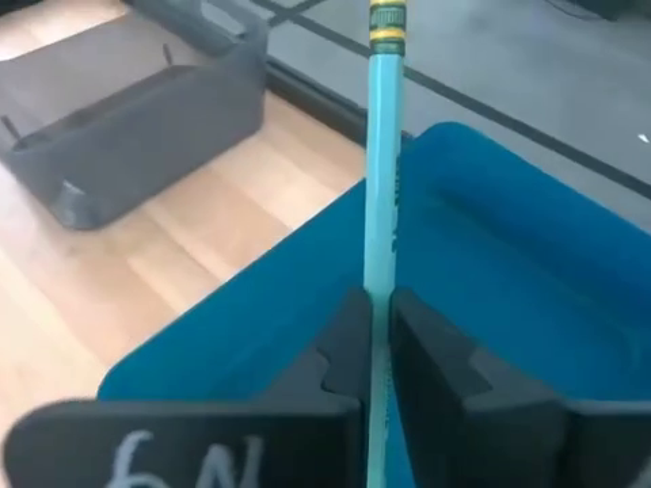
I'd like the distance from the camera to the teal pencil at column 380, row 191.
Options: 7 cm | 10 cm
10 cm
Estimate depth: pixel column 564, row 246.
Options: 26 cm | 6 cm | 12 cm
26 cm
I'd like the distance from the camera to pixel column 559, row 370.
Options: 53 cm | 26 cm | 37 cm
26 cm
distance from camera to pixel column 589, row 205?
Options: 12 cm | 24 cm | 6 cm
24 cm
